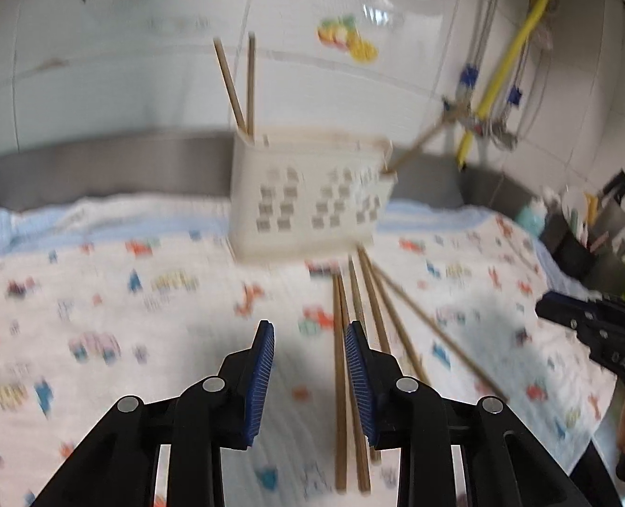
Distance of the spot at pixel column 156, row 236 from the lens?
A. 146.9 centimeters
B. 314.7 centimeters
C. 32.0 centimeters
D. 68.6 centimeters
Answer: C
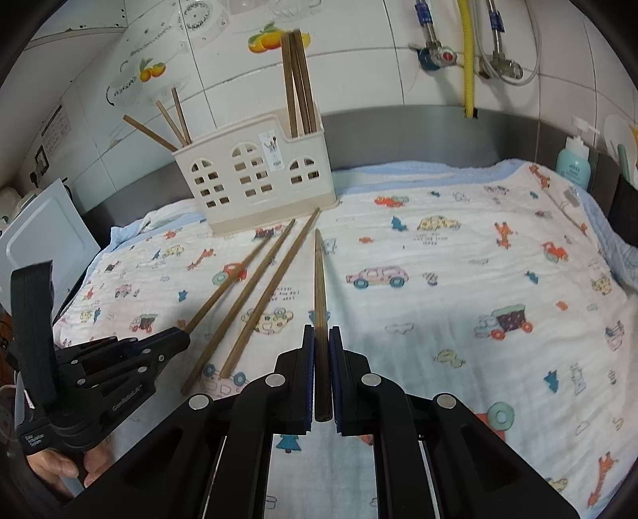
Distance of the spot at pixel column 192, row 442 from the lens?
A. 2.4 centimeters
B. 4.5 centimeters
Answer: B
